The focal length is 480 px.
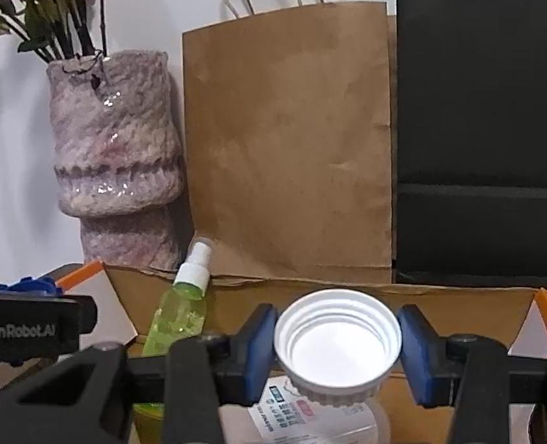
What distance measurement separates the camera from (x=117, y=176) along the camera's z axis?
41.7 centimetres

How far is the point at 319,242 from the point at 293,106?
114 millimetres

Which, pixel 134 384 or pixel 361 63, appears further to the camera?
pixel 361 63

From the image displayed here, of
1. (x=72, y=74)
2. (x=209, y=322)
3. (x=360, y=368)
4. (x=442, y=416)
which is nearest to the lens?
(x=360, y=368)

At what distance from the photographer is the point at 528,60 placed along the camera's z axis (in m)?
0.267

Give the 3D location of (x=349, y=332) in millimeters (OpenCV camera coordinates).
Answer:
(21, 31, 132)

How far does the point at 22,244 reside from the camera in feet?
2.234

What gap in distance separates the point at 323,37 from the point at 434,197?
16.0cm

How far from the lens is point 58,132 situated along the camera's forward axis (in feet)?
1.361

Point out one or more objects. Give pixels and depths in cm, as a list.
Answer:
- lid [337,347]: 12.9 cm

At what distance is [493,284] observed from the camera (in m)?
0.307

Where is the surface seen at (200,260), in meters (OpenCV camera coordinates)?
(-0.051, 0.027, 0.330)

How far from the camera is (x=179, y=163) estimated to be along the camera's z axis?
1.550ft

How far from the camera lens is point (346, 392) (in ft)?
0.387

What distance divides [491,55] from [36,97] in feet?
1.890

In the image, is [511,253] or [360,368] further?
[511,253]

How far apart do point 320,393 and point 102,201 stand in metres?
0.344

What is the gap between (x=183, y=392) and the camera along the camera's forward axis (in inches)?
3.06
